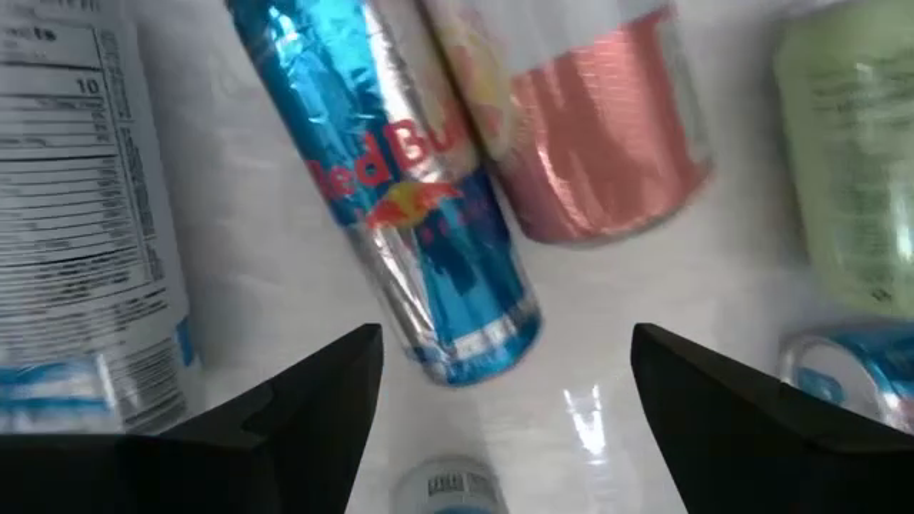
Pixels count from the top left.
**Which one are the fingertips closer to: the green can seen at <846, 52> or the pink can seen at <573, 73>? Answer in JSON.**
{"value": "pink can"}

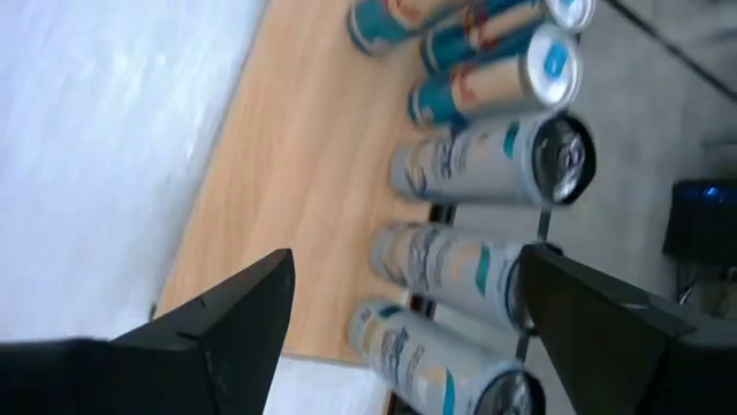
**Which one are the fingertips closer to: the silver-topped can seen at <515, 82> or the silver-and-blue can seen at <385, 22>? Answer in JSON.**
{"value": "silver-topped can"}

